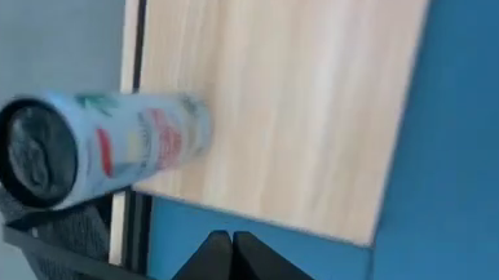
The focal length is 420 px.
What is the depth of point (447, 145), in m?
0.293
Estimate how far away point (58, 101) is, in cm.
18.1
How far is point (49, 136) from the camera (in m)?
0.181
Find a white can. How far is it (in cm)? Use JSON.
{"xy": [97, 150], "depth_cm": 18.1}
